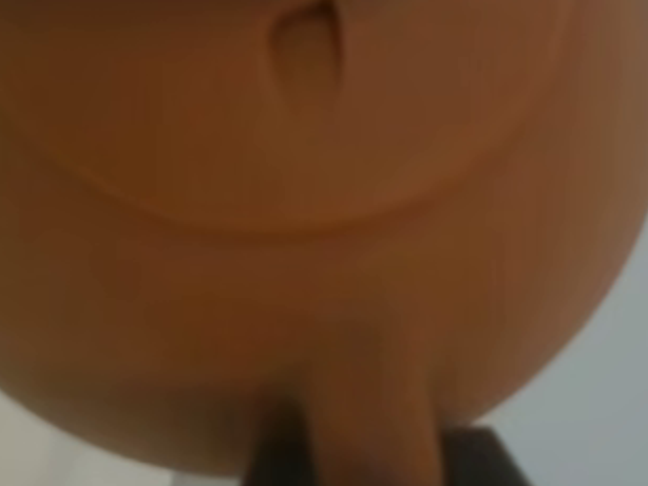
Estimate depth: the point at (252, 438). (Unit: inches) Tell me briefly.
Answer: The point at (252, 438) lies at roughly 4.5 inches from the camera.
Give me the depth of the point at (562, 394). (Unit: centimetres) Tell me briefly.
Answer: The point at (562, 394) has a depth from the camera of 35.5 centimetres.
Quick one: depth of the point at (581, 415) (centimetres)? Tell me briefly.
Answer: The point at (581, 415) has a depth from the camera of 35.4 centimetres.
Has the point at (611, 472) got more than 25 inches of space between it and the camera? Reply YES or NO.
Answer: NO
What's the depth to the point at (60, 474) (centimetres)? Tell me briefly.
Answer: The depth of the point at (60, 474) is 32.0 centimetres.
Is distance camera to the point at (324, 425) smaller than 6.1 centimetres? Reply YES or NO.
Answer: NO
